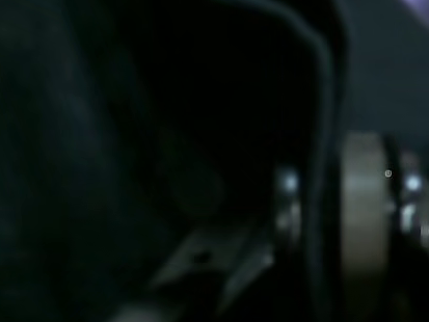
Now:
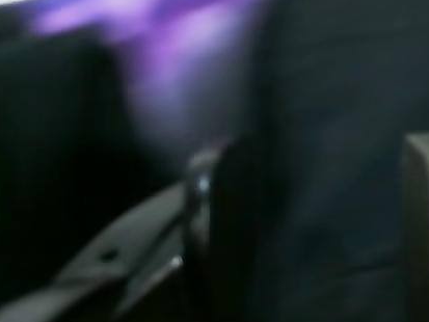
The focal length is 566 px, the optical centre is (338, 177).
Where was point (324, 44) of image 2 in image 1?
out of view
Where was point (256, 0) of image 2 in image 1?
out of view
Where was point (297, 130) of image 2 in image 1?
out of view
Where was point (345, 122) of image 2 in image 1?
out of view
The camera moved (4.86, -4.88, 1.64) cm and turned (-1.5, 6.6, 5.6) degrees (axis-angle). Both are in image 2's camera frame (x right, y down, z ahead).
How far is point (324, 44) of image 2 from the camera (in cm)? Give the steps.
Same point in image 1: out of view, so can't triangulate
Depth ≈ 17.3 cm
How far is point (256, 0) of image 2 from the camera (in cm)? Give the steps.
Same point in image 1: out of view, so can't triangulate
Depth ≈ 16.5 cm
